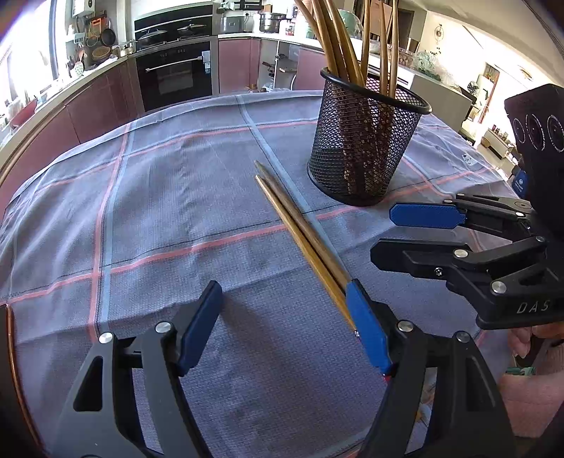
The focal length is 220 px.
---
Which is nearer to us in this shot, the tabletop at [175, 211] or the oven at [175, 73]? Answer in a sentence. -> Depth-wise, of the tabletop at [175, 211] and the oven at [175, 73], the nearer is the tabletop.
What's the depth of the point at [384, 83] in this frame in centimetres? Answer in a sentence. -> In camera coordinates, the point at [384, 83] has a depth of 14.1cm.
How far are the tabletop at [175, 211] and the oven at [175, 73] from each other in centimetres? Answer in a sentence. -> The vector from the tabletop at [175, 211] to the oven at [175, 73] has a length of 221.2cm.
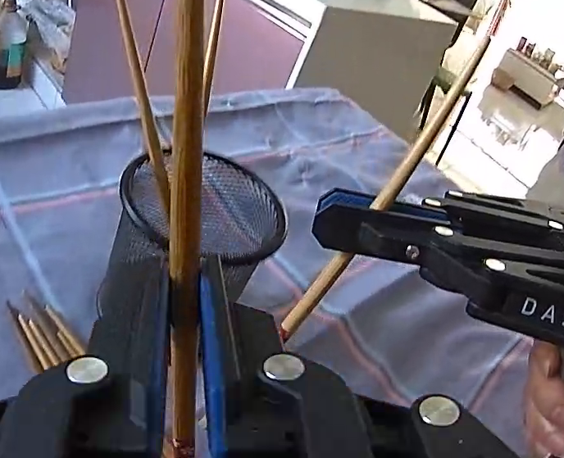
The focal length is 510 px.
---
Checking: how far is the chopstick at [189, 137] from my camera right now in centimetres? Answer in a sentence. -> The z-distance from the camera to the chopstick at [189, 137] is 10.2cm.
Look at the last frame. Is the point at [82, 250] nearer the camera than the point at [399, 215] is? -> no
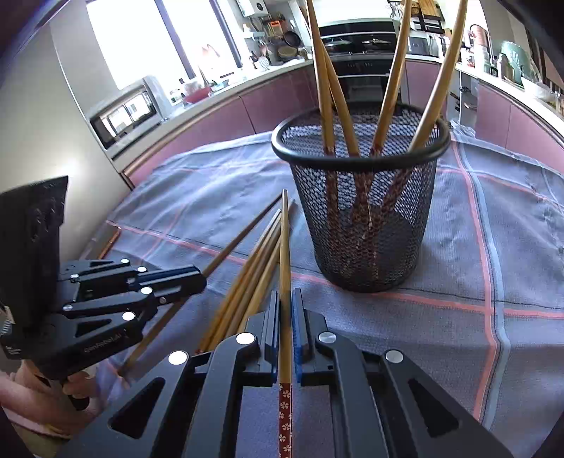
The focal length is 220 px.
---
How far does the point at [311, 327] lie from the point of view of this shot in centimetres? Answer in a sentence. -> The point at [311, 327] has a depth from the camera of 8.8cm.
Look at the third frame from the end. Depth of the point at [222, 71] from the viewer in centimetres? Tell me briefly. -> The point at [222, 71] lies at roughly 169.2cm from the camera.
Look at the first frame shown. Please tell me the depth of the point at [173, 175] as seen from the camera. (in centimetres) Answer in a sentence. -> Relative to the camera, the point at [173, 175] sits at a depth of 17.4cm.
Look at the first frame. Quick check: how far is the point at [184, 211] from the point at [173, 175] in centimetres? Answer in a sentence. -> The distance of the point at [184, 211] from the point at [173, 175] is about 4.7cm.
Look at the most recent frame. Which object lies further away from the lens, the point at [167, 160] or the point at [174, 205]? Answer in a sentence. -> Between the point at [167, 160] and the point at [174, 205], the one lying at greater depth is the point at [167, 160].
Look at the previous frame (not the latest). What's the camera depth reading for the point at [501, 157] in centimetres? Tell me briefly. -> The camera is separated from the point at [501, 157] by 384.1cm.
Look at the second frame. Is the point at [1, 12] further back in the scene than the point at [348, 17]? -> yes
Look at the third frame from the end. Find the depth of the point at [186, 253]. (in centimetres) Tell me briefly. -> The camera is separated from the point at [186, 253] by 13.1cm.
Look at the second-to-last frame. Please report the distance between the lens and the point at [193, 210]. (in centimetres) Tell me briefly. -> The depth of the point at [193, 210] is 10.7cm.
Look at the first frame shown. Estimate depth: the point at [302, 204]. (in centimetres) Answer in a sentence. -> The camera sees the point at [302, 204] at a depth of 16.8cm.
